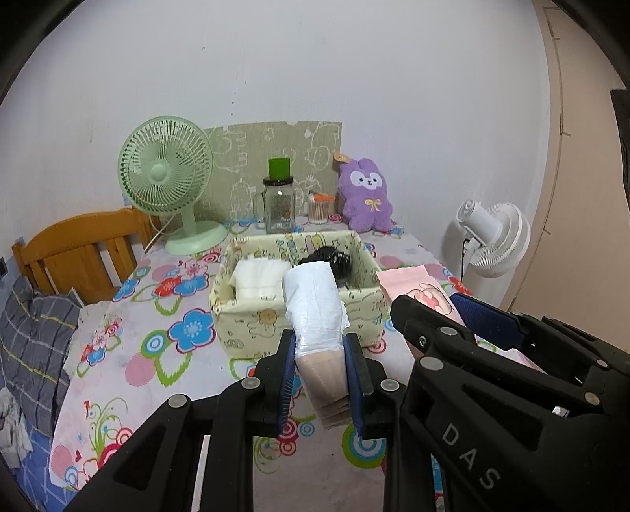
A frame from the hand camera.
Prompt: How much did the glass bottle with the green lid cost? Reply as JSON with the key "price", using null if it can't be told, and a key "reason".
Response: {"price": null, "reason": "The photo doesn't show what the bottle cost."}

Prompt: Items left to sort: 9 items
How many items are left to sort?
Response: There are 9 items left to sort.

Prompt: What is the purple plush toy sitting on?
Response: The purple plush toy is sitting on the table with the flowery cover.

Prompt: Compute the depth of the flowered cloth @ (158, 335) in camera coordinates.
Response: ~30.6 cm

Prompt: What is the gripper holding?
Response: A folded white and beige cloth-like item

